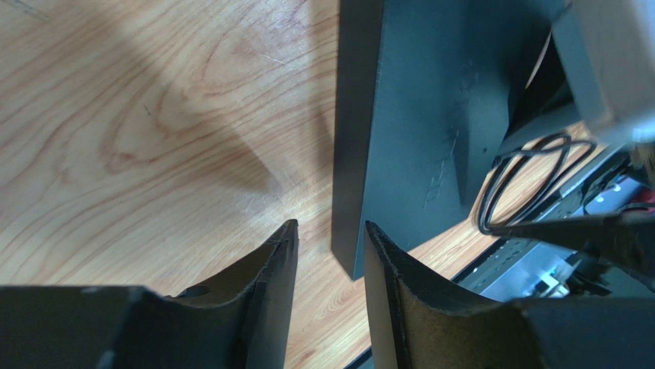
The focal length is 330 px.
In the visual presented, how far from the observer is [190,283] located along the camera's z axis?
0.161 m

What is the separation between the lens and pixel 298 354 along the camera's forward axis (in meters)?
0.291

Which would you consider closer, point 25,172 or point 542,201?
point 25,172

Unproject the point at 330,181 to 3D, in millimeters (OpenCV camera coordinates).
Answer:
(-1, -3, 171)

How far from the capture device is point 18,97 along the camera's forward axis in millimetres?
84

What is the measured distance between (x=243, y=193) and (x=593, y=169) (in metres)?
0.508

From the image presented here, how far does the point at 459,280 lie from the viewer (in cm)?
43.6

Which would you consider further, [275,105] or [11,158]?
[275,105]

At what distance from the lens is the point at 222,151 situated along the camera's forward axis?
0.413 ft

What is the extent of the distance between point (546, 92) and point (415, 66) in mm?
83

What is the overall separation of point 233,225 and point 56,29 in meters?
0.094

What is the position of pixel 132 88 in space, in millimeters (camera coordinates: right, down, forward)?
(-59, -29, 96)

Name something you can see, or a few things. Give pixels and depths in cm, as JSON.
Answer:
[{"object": "switch", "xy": [415, 130], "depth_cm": 14.1}]

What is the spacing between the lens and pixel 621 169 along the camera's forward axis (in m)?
0.506

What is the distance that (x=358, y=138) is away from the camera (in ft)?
0.445

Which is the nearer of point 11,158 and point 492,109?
point 11,158

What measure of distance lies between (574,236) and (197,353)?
7.04 inches

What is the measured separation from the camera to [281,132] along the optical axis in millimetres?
135
